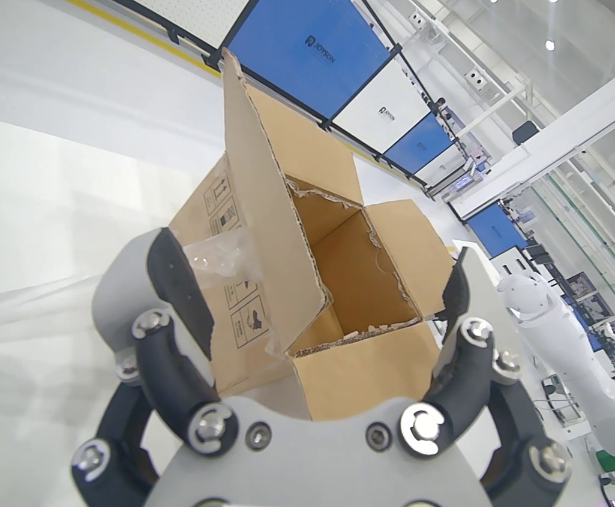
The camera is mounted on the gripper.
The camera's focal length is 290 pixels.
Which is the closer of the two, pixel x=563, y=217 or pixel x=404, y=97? pixel x=404, y=97
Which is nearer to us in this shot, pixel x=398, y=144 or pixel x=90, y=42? pixel x=90, y=42
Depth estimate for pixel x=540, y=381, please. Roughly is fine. 11 ft
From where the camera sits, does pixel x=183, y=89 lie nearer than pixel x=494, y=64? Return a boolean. true
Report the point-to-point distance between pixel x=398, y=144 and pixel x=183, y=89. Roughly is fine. 10 ft
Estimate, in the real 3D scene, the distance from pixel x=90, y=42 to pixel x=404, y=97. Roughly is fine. 10 ft
